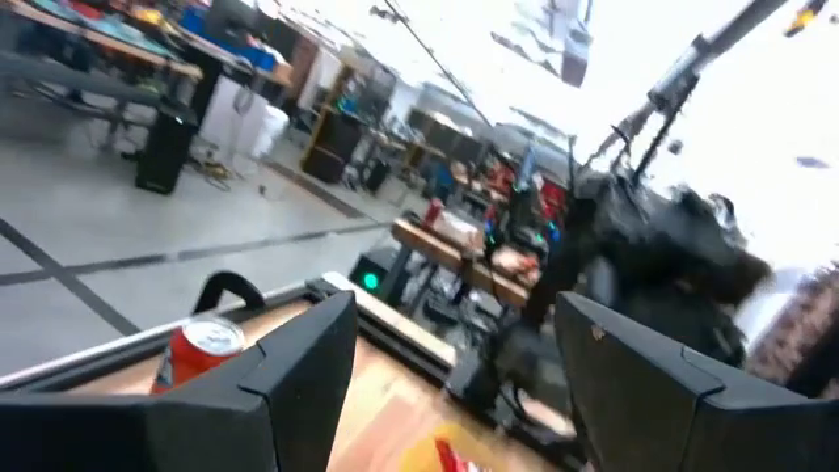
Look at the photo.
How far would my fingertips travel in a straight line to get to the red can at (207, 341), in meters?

About 0.349 metres

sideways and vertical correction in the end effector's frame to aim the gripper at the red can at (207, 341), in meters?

Left by 0.205 metres / down by 0.162 metres

